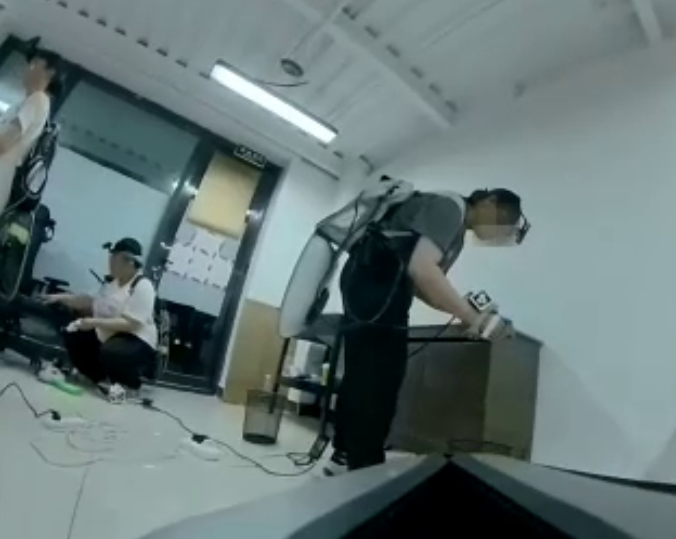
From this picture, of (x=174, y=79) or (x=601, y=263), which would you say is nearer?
(x=601, y=263)

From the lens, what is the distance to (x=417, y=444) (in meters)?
1.333

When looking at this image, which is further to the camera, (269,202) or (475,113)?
(269,202)

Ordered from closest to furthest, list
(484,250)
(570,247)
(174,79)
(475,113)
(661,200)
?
(661,200), (570,247), (484,250), (475,113), (174,79)

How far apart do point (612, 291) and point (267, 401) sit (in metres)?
1.865

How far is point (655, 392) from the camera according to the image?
33.61 inches

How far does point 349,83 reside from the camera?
2863 mm

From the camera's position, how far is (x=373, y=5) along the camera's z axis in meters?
2.100

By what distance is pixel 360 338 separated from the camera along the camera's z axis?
3.572 feet

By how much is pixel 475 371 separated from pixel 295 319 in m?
0.750

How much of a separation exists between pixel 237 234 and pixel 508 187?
2680 mm

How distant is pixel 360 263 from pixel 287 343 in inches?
73.05

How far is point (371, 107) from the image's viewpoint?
3050 millimetres

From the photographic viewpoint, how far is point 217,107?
10.842 feet

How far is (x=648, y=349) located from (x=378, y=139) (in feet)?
10.407

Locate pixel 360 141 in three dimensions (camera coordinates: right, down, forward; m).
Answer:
(0.207, -1.409, 3.554)

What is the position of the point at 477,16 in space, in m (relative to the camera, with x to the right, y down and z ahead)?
(0.858, -1.845, 1.890)

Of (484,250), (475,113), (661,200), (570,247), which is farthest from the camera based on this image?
(475,113)

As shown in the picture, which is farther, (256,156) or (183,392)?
(256,156)

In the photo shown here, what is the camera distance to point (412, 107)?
2.886m

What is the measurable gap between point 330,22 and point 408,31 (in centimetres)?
58.3

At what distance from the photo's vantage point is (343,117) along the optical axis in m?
3.305

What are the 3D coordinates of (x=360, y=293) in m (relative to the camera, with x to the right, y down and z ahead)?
(0.077, 0.082, 1.148)
